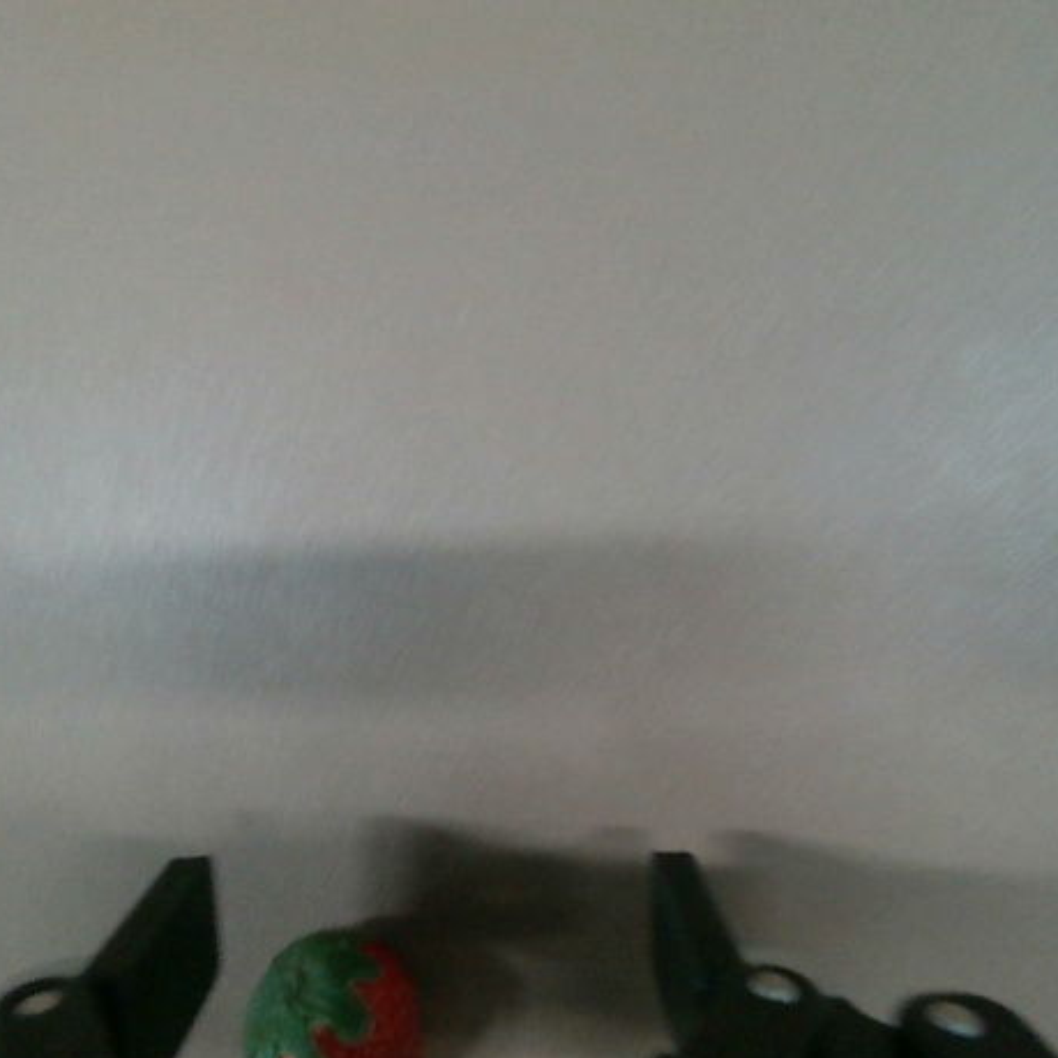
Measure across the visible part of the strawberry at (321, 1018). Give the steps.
Real span: about 3.1 cm
Opposite edges: (245, 1018), (418, 1018)
Span in pixels = 418 - 245 = 173 px
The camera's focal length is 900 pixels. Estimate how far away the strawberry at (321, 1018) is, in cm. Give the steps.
Distance from the camera = focal length * real span / span in pixels = 900 * 3.1 / 173 = 16.1 cm
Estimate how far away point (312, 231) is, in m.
0.177
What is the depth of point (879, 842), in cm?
15.2
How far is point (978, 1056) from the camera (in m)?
0.094
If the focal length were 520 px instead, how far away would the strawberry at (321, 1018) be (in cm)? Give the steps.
Distance from the camera = focal length * real span / span in pixels = 520 * 3.1 / 173 = 9.3 cm
